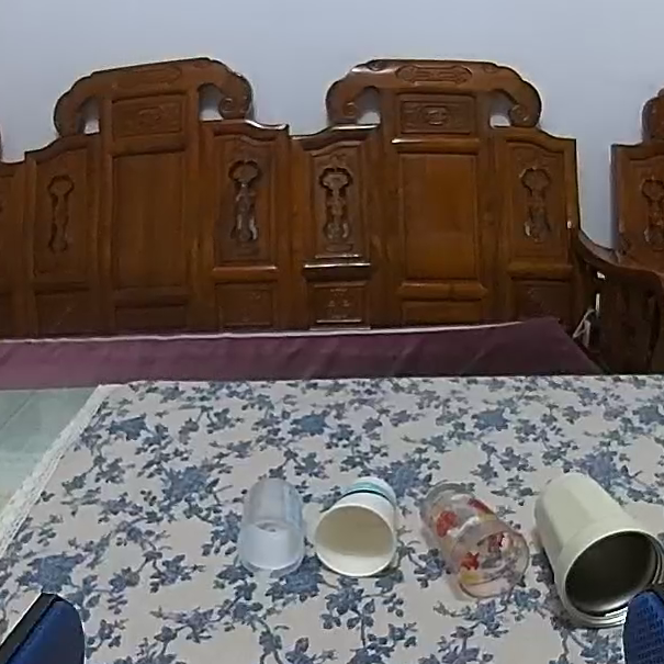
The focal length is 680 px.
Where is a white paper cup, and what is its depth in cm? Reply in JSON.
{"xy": [359, 529], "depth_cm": 57.1}
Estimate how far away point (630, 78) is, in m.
1.507
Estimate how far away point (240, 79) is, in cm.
150.7
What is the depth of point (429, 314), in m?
1.615
